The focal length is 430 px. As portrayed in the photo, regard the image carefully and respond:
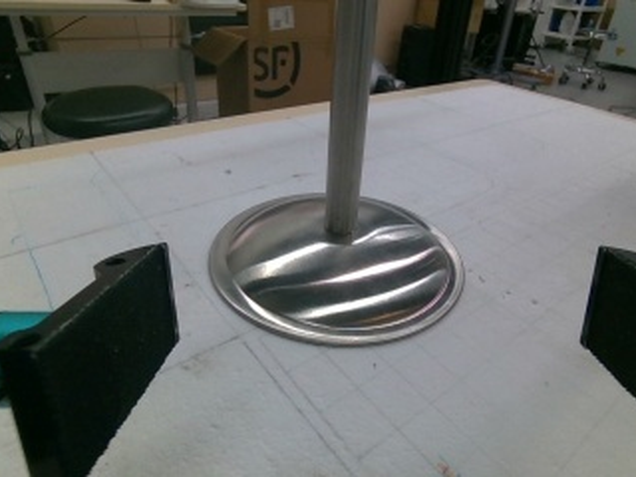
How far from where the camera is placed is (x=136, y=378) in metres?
0.08

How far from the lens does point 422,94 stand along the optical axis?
0.71 m

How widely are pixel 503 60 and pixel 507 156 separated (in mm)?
3221

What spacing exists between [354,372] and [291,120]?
0.40 m

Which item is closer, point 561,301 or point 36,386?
point 36,386

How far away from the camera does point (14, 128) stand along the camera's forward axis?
184.9 centimetres

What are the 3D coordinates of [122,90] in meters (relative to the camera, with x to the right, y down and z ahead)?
(-0.539, -0.409, 1.210)

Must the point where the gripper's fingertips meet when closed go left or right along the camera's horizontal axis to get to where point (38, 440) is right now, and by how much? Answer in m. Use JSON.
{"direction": "left", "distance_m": 0.053}

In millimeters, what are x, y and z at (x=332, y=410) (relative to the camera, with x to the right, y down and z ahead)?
(6, 70, 176)

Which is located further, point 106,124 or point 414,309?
point 106,124

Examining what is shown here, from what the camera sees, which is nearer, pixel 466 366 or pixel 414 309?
pixel 466 366

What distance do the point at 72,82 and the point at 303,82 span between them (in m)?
0.91

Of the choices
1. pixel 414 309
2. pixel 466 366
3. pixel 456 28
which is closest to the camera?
pixel 466 366

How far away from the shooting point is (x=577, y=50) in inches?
146.80

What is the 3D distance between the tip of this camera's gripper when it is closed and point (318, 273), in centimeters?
13.4

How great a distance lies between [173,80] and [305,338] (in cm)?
185.0

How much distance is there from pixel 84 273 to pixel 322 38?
1.54 meters

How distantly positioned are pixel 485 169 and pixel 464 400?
0.30 metres

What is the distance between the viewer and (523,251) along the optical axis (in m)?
0.29

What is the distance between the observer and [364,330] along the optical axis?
0.697 feet

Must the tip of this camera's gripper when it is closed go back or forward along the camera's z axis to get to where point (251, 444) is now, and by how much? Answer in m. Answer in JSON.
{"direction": "forward", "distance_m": 0.049}

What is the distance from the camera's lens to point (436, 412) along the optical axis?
177 millimetres

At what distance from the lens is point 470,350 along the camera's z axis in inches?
8.22

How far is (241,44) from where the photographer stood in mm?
1494

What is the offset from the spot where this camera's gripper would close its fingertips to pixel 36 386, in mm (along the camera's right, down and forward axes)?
(-52, 12, -54)

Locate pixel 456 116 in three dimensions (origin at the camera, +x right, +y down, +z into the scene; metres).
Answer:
(0.196, -0.173, 0.602)

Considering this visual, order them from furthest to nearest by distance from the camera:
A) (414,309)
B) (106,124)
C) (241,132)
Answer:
(106,124)
(241,132)
(414,309)
